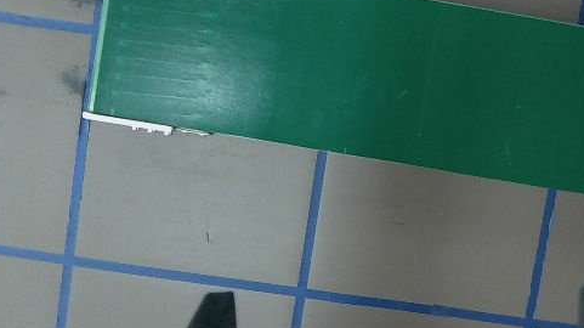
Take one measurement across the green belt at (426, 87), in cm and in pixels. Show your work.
True size ≈ 14.7 cm
Opposite edges: (414, 164), (440, 2)
Size in pixels = √((440 - 414)² + (164 - 2)²) = 164 px
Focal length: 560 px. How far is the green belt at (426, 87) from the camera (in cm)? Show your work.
Depth = focal length · true size / size in pixels = 560 · 14.7 / 164 = 50.2 cm
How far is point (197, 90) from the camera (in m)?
0.502
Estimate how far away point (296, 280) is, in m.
0.586
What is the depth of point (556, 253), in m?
0.590
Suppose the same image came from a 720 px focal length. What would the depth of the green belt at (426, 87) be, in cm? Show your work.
Depth = focal length · true size / size in pixels = 720 · 14.7 / 164 = 64.5 cm
